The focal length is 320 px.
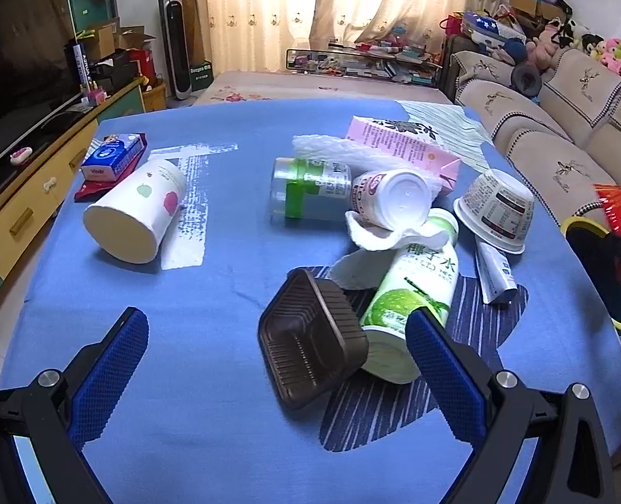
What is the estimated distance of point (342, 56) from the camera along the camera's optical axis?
2212mm

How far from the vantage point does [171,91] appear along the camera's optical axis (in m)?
2.067

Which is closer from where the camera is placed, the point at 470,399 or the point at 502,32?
the point at 470,399

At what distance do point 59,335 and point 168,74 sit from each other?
244.1 centimetres

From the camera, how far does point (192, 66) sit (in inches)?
87.41

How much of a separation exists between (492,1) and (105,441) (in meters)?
3.332

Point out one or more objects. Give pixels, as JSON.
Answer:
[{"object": "packet", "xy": [617, 211]}]

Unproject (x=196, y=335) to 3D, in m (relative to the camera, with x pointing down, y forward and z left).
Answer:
(0.062, 0.213, 0.081)

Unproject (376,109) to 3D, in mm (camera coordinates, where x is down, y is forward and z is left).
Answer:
(-213, 442, -106)

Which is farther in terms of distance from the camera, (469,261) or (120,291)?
(469,261)

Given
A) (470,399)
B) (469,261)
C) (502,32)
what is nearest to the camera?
(470,399)

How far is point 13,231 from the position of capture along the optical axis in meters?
0.896

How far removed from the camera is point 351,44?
226.7 centimetres

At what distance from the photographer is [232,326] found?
0.723 feet

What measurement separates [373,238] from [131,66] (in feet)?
7.177

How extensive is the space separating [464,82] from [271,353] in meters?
2.232

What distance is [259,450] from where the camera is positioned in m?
0.165

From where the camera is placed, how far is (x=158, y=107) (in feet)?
6.341
